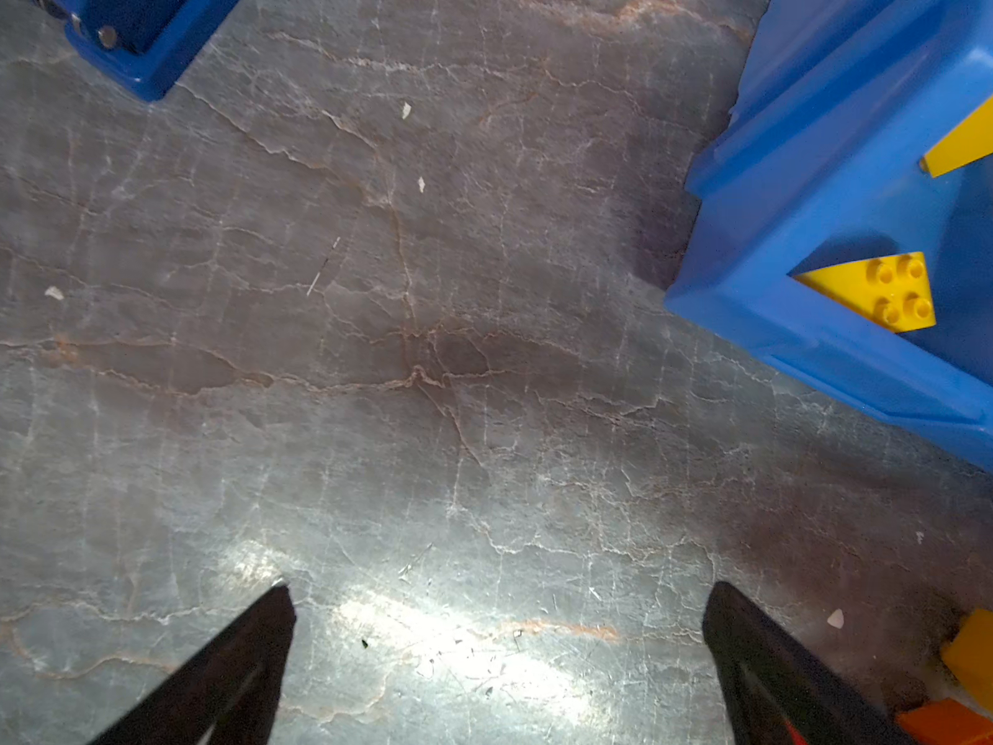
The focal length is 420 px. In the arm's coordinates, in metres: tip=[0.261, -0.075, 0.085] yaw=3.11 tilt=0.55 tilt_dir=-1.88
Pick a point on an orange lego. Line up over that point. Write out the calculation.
Orange lego: at (948, 715)
Going straight down, the gripper lands at: (462, 515)
Gap right in the picture ≈ 0.223 m
Gap up in the picture ≈ -0.093 m
Picture right, in the arm's axes = (cos(yaw), sin(yaw)) = (cos(3.11), sin(3.11)) = (-1.000, 0.032)
Picture up, in the arm's axes = (-sin(yaw), cos(yaw)) = (-0.032, -1.000)
Move = gap right × picture right + gap up × picture up = 0.223 × (-1.000, 0.032) + (-0.093) × (-0.032, -1.000) = (-0.220, 0.100) m
Target = tip + move = (0.261, -0.075) + (-0.220, 0.100) = (0.041, 0.025) m
Length of the move = √((-0.220)² + 0.100²) = 0.242 m
Already lined up (within 0.02 m)? 0.242 ≥ 0.02, so no
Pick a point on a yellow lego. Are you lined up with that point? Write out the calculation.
Yellow lego: at (985, 133)
Going straight down, the gripper lands at: (462, 515)
Gap right in the picture ≈ 0.224 m
Gap up in the picture ≈ 0.152 m
Picture right, in the arm's axes = (cos(yaw), sin(yaw)) = (cos(3.11), sin(3.11)) = (-1.000, 0.032)
Picture up, in the arm's axes = (-sin(yaw), cos(yaw)) = (-0.032, -1.000)
Move = gap right × picture right + gap up × picture up = 0.224 × (-1.000, 0.032) + 0.152 × (-0.032, -1.000) = (-0.229, -0.145) m
Target = tip + move = (0.261, -0.075) + (-0.229, -0.145) = (0.032, -0.220) m
Length of the move = √((-0.229)² + (-0.145)²) = 0.271 m
Lined up (within 0.02 m)? 0.271 ≥ 0.02, so no
